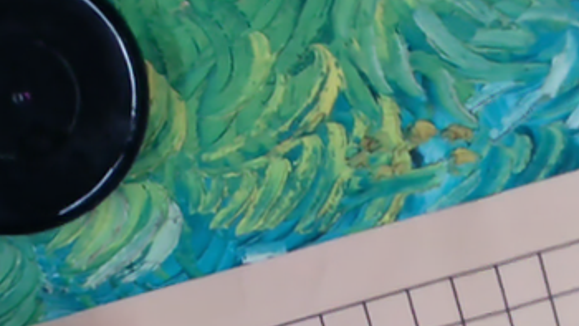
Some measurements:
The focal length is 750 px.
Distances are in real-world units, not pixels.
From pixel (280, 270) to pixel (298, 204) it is 35 millimeters.
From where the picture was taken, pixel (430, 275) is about 376 millimeters away.
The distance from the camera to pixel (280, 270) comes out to 373 millimeters.
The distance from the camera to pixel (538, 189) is 376 millimeters.
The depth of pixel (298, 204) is 372 millimeters.
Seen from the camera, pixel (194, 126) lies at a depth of 368 millimeters.
